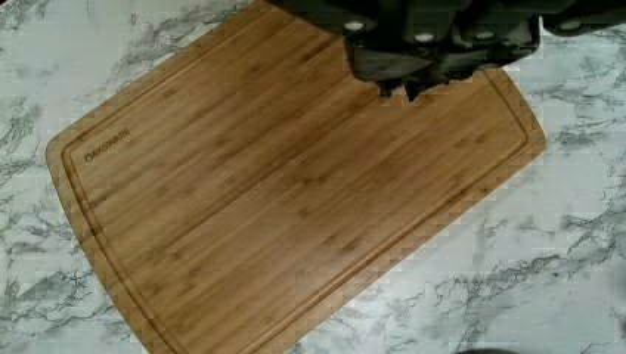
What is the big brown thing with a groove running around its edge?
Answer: A wooden cutting board
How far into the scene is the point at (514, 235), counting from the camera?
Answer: Approximately 43 centimeters.
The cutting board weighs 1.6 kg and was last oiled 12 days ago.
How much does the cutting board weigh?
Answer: The cutting board weighs 1.6 kg.
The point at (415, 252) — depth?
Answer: 43 centimeters.
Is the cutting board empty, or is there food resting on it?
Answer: It's empty
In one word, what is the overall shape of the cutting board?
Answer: Rectangular
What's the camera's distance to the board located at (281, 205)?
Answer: Roughly 43 centimeters from the viewpoint.
